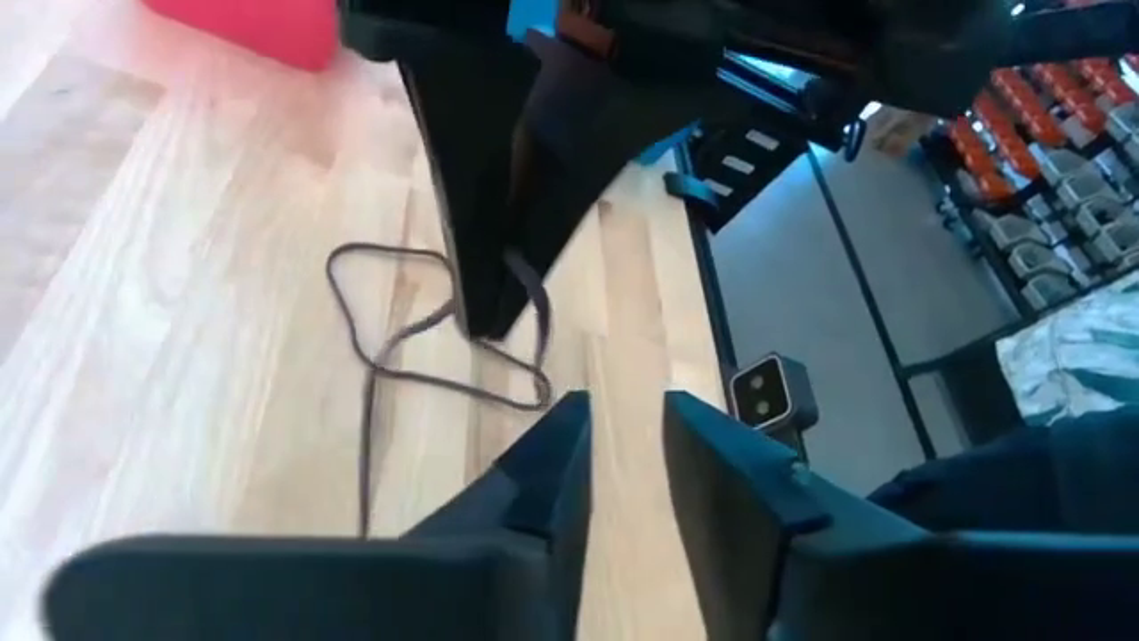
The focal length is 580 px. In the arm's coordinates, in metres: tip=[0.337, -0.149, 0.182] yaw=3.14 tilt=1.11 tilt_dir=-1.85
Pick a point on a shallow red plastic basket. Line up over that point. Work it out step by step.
Shallow red plastic basket: at (282, 27)
Where the gripper would land: (383, 623)
Offset right in the picture ~ -0.140 m
Offset up in the picture ~ 0.312 m
Picture right, in the arm's axes = (cos(yaw), sin(yaw)) = (cos(3.14), sin(3.14)) = (-1.000, 0.002)
Picture up, in the arm's axes = (-sin(yaw), cos(yaw)) = (-0.002, -1.000)
Move = offset right * picture right + offset up * picture up = -0.140 * (-1.000, 0.002) + 0.312 * (-0.002, -1.000) = (0.139, -0.312) m
Goal = tip + move = (0.337, -0.149) + (0.139, -0.312) = (0.476, -0.461) m
Distance to move = sqrt(0.139**2 + (-0.312)**2) = 0.342 m
Lined up before moving (within 0.02 m)? 0.342 >= 0.02, so no
